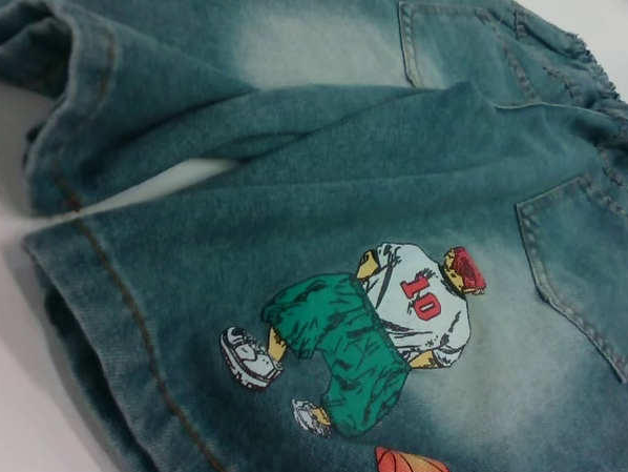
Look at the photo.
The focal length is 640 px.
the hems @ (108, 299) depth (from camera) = 0.193 m
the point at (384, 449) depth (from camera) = 0.235 m
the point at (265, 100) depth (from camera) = 0.252 m
